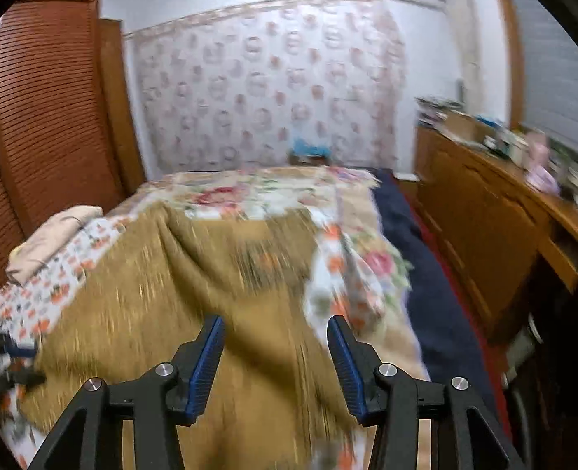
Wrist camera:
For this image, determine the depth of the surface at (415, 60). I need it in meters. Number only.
1.52
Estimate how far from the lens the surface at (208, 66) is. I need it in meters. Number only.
1.70
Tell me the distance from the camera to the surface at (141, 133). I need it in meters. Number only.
2.02
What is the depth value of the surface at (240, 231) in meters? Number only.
0.32
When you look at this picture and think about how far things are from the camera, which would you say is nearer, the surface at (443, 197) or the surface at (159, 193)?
surface at (159, 193)
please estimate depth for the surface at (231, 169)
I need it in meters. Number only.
2.18
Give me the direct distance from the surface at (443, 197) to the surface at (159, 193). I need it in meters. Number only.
1.74
